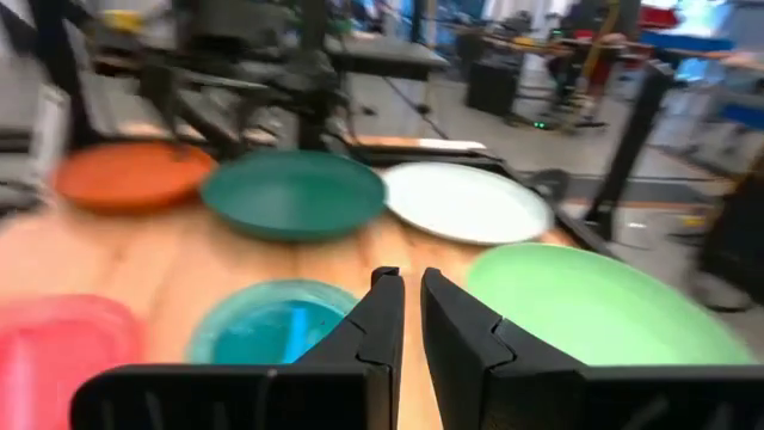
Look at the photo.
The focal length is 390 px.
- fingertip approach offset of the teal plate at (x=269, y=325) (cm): 20
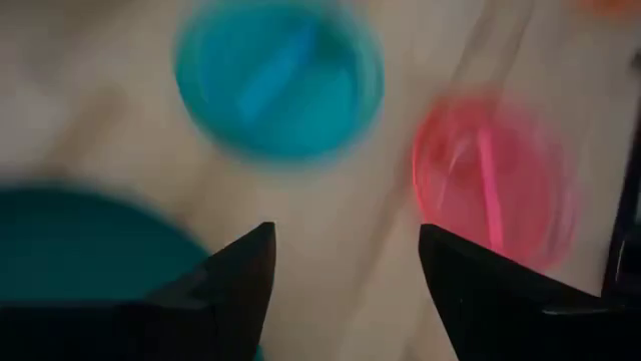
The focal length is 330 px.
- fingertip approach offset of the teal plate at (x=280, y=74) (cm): 16
